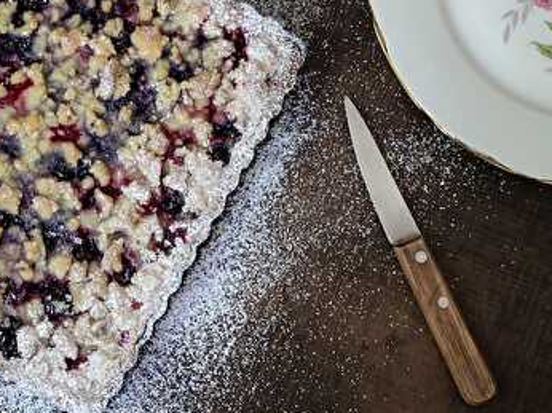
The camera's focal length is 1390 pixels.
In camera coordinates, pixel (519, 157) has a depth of 70.9 cm.
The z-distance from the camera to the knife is 72.5 cm.
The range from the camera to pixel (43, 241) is 73.2 cm.
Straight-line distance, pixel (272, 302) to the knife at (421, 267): 8.2 cm.
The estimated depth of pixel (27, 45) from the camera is 73.3 cm.
